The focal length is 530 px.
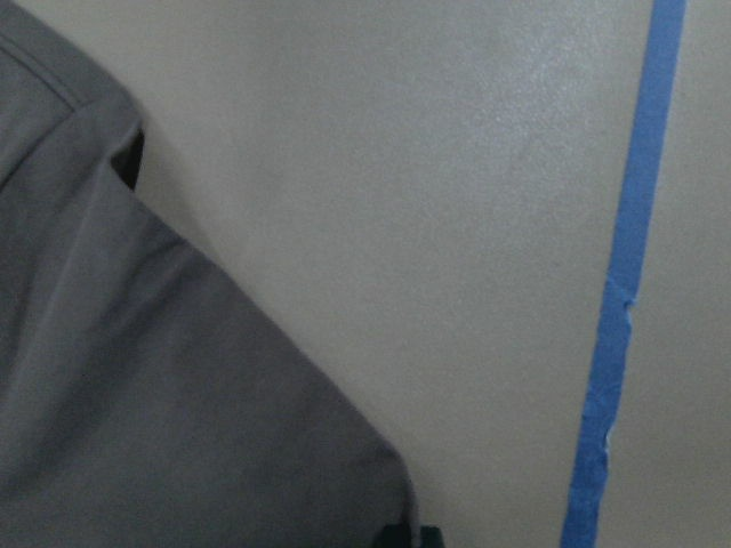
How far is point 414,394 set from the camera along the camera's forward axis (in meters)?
0.167

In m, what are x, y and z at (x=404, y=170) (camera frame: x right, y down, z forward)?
(0.013, -0.034, 0.175)

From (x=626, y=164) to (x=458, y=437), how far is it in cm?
10.3

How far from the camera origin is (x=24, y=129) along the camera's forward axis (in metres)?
0.180

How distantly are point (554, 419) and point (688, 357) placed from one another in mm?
45

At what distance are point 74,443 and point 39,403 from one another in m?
0.016

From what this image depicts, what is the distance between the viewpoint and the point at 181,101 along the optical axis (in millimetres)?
182

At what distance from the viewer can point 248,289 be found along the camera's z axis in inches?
6.85

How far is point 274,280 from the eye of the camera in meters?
0.174

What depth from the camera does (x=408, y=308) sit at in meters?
0.170

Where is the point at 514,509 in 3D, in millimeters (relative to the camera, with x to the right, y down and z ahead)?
(45, 73, 162)

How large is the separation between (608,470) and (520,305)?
0.056 m

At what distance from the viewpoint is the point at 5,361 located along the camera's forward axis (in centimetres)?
17.0

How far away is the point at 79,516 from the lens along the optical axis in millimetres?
163

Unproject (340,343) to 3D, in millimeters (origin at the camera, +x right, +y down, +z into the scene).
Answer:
(-8, 23, 170)

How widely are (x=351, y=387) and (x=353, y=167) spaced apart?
0.237 feet

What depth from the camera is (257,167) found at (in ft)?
0.585
